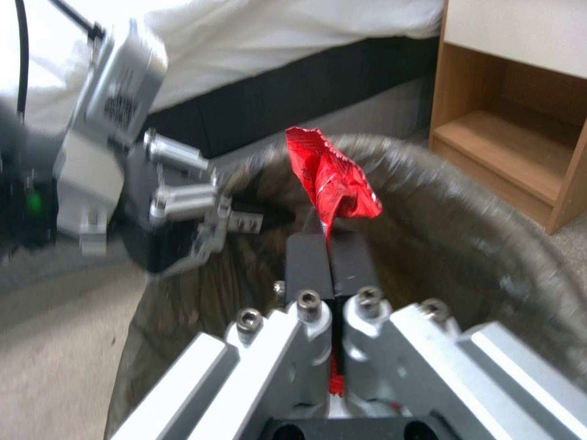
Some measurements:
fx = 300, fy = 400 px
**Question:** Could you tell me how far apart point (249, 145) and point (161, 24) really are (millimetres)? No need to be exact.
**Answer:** 316

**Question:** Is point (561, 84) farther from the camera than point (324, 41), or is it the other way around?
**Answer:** point (561, 84)

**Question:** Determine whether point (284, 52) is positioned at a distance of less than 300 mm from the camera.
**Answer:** no

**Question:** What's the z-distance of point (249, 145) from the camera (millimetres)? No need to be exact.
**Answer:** 806

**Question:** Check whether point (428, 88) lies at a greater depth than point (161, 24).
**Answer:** yes

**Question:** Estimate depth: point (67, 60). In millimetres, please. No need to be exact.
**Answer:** 521

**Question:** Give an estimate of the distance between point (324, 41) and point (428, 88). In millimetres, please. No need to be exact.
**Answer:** 454

